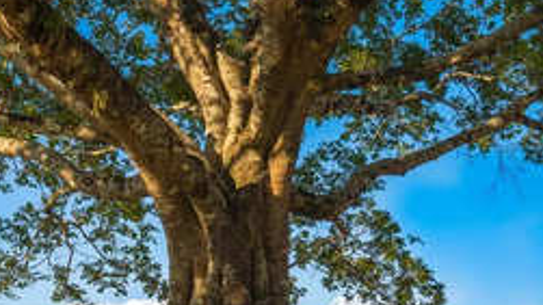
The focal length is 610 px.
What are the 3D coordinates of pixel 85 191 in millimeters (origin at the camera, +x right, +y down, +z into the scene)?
(-2622, 543, 8323)

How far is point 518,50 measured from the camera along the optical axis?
9.72m

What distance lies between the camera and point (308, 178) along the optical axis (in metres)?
12.8

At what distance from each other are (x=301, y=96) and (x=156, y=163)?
2247 millimetres

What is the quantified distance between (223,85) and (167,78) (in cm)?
288

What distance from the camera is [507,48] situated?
976cm

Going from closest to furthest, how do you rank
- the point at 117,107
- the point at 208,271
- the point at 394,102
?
1. the point at 117,107
2. the point at 208,271
3. the point at 394,102

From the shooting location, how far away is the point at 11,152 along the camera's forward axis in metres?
8.07

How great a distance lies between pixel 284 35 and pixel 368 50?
419cm

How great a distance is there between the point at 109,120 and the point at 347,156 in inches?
310

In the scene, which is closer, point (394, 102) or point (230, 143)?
point (230, 143)

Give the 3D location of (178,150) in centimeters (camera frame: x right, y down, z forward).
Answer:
(-102, -3, 650)

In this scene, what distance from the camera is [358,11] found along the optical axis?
644cm

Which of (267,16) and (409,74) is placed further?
(409,74)

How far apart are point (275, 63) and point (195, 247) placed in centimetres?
271

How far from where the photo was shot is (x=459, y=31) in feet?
34.7

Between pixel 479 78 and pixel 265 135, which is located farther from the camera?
pixel 479 78

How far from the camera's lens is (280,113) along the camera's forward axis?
7.88 m

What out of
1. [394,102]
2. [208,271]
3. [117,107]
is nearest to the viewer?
[117,107]

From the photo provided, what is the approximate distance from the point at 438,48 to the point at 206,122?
4325mm

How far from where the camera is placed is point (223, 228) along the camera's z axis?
748 cm

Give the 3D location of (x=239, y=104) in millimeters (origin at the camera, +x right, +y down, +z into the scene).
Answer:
(-467, -649, 8273)

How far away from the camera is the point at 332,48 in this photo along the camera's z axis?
7.08 metres
